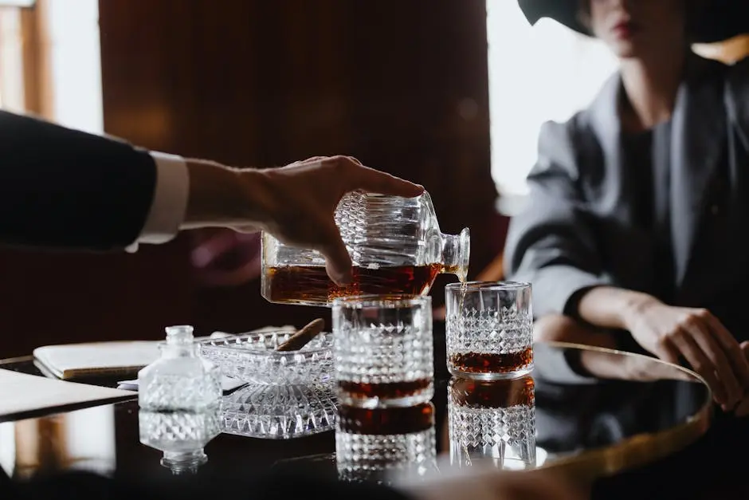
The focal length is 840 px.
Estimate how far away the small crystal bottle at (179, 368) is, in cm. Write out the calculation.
Edge pixels: (179, 325), (179, 411)
True size ≈ 7.7 cm
Size in the image = 411 - 325 = 86 px
Depth = focal length × true size / size in the image = 840 × 7.7 / 86 = 75.2 cm
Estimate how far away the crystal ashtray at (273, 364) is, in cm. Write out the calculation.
Edge pixels: (203, 356), (332, 356)
True size ≈ 14.7 cm
Size in the image = 332 - 203 = 129 px
Depth = focal length × true size / size in the image = 840 × 14.7 / 129 = 95.7 cm
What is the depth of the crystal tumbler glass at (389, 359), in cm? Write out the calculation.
Edge pixels: (383, 297), (383, 407)
True size ≈ 11.1 cm
Size in the image = 407 - 297 = 110 px
Depth = focal length × true size / size in the image = 840 × 11.1 / 110 = 84.8 cm
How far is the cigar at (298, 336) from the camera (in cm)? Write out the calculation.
Edge pixels: (281, 351), (323, 319)
True size ≈ 6.5 cm
Size in the image = √((323 - 281)² + (351 - 319)²) = 53 px
Depth = focal length × true size / size in the image = 840 × 6.5 / 53 = 103.0 cm
